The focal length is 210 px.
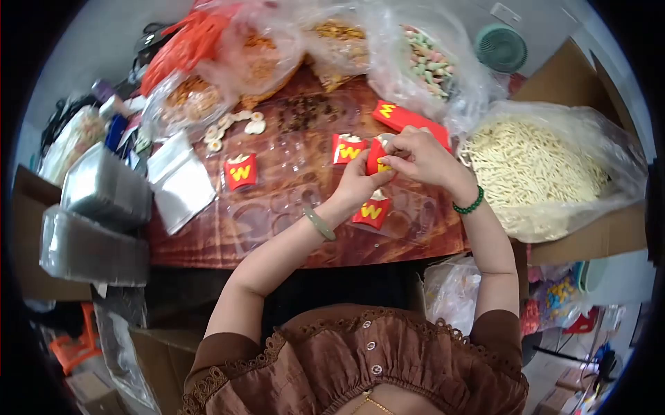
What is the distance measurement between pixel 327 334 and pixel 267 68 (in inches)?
21.19

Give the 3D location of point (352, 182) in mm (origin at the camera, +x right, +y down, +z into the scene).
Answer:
(23, -44, 321)

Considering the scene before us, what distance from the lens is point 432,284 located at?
0.730 metres

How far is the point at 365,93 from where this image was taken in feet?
1.738

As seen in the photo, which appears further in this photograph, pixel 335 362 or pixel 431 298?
pixel 431 298

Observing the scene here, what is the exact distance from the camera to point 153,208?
0.397 meters

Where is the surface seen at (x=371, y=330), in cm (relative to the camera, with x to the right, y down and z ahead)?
(4.2, 14.6, 23.1)

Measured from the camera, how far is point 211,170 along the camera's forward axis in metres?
0.445

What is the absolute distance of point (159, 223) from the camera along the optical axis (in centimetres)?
39.4

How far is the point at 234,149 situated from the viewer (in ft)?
1.523

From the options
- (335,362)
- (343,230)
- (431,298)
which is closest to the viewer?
(335,362)

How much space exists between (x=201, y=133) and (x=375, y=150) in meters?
0.436

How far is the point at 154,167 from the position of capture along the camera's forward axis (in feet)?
1.413

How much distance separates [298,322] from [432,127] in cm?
53.2

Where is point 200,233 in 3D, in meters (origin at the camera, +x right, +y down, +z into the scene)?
(-0.320, 0.050, 0.418)

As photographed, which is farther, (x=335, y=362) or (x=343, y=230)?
(x=343, y=230)

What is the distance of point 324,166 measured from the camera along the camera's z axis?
1.514 ft

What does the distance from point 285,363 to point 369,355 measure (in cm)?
9.4

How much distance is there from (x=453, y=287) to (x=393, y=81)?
713 millimetres

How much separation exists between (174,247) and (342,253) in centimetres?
40.9

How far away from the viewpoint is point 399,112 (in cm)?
48.6

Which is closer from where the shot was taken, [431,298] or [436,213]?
[436,213]

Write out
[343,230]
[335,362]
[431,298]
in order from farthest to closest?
[431,298] → [343,230] → [335,362]
